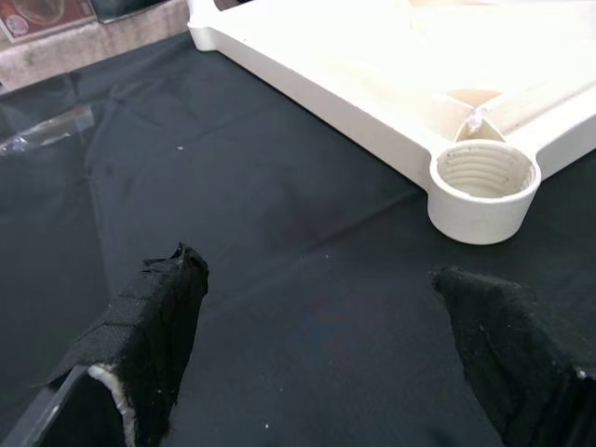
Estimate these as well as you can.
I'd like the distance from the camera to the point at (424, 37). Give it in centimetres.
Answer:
I'd say 40.7 centimetres.
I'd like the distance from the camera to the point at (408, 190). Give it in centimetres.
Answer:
I'd say 25.4 centimetres.
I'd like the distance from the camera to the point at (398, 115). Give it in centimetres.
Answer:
I'd say 27.0 centimetres.
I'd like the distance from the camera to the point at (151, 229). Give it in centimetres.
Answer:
I'd say 27.5 centimetres.
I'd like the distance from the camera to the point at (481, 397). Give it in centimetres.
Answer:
I'd say 8.0 centimetres.
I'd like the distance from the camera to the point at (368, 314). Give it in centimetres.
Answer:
I'd say 19.6 centimetres.
